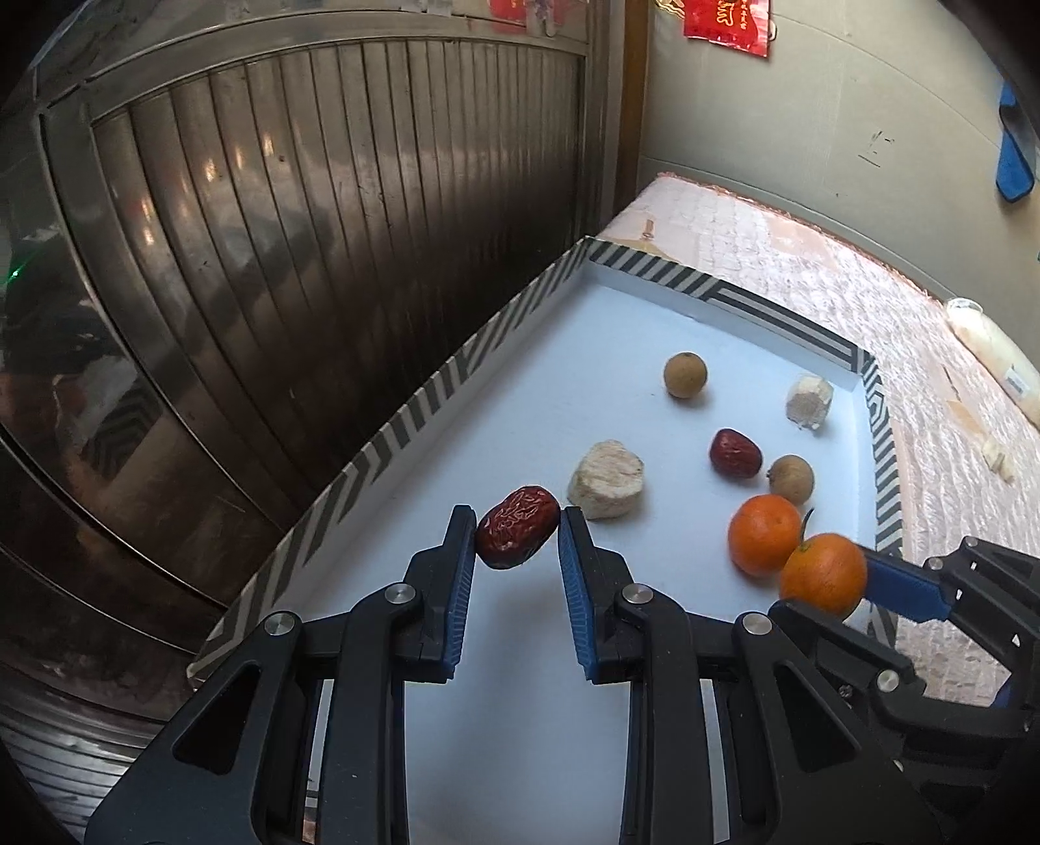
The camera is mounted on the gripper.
Which side of the orange seen at [767, 523], right or left in the camera view, faces away from the wrinkled red date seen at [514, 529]? -> Right
In standard pixel coordinates, does the wrinkled red date have a larger x-coordinate than the orange seen at [767, 523]? -> No
